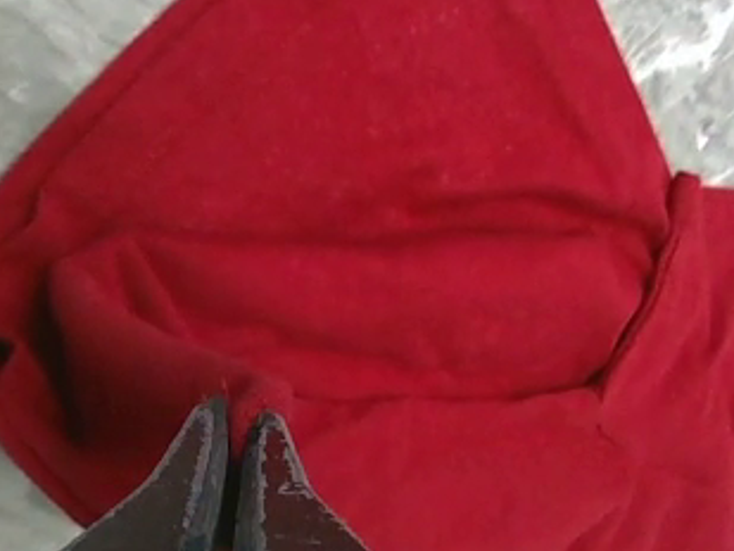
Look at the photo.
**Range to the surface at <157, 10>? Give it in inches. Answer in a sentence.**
The estimated depth of the surface at <157, 10> from the camera is 11 inches.

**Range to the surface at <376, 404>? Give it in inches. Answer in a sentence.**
The estimated depth of the surface at <376, 404> from the camera is 13 inches.

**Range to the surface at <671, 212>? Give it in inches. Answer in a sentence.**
The estimated depth of the surface at <671, 212> from the camera is 17 inches.

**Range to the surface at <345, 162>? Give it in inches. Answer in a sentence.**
The estimated depth of the surface at <345, 162> from the camera is 13 inches.

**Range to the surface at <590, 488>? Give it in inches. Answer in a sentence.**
The estimated depth of the surface at <590, 488> from the camera is 16 inches.

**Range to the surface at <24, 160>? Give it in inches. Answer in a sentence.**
The estimated depth of the surface at <24, 160> from the camera is 10 inches.

